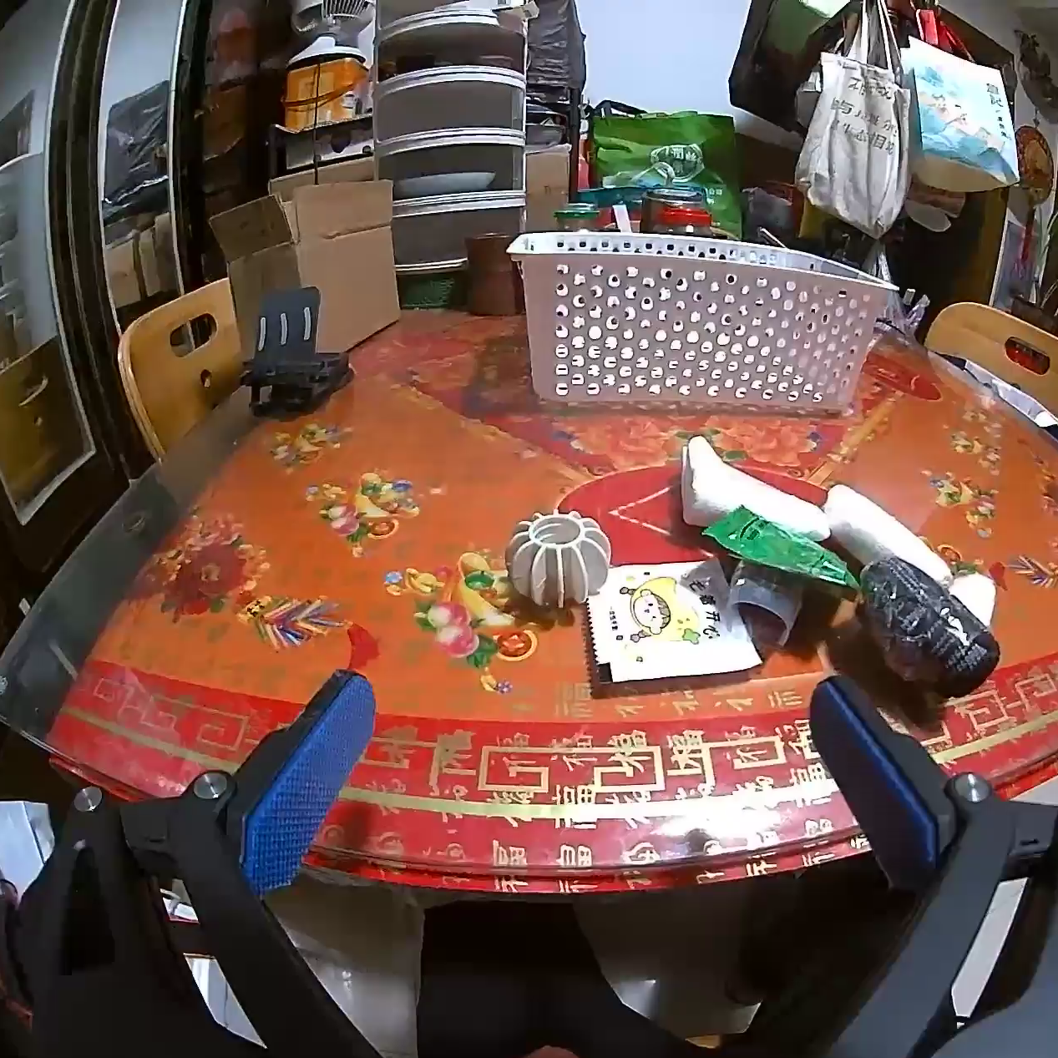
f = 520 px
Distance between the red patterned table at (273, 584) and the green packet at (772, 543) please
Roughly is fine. 0.24 metres
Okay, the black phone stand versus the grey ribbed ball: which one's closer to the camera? the grey ribbed ball
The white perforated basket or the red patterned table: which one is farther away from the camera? the white perforated basket
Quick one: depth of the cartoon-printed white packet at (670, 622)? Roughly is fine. 0.21 metres
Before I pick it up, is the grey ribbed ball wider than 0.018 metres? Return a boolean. true
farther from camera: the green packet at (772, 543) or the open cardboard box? the open cardboard box
